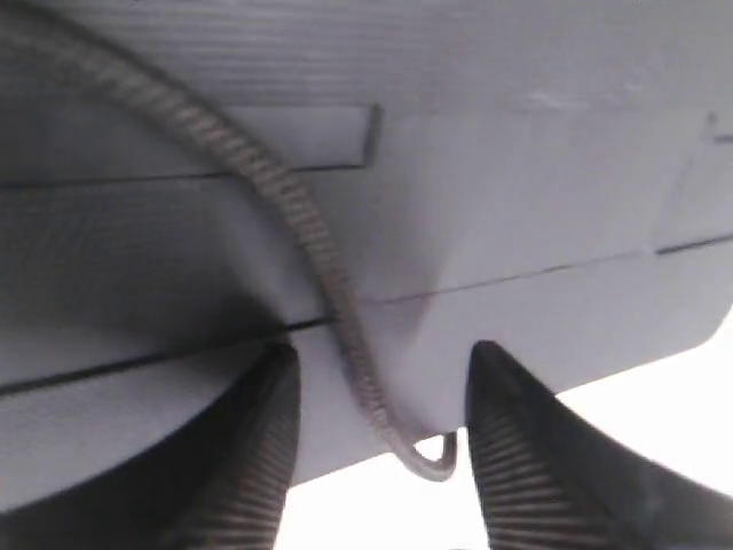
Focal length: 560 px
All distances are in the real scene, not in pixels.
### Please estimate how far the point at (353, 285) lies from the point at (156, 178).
~0.047 m

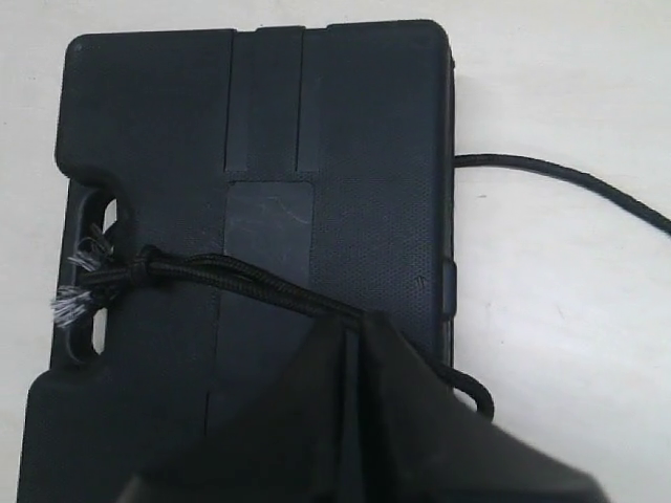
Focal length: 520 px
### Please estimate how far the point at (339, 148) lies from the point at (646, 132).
~0.173 m

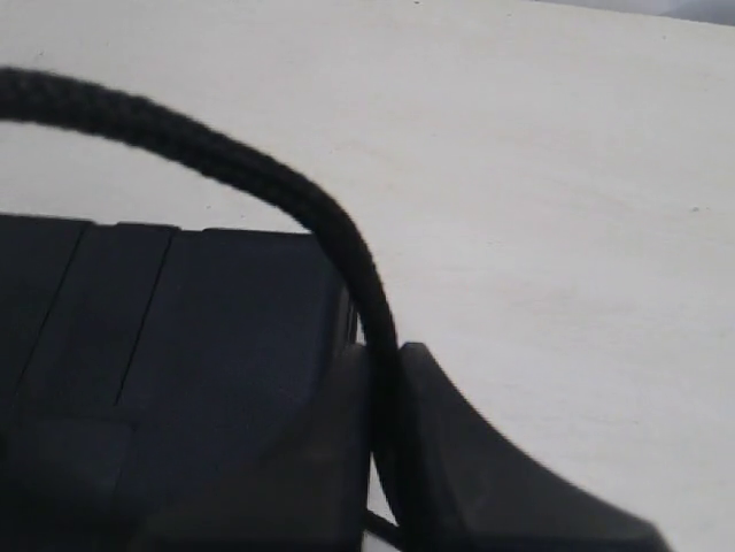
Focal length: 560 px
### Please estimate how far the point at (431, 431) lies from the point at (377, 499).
~0.162 m

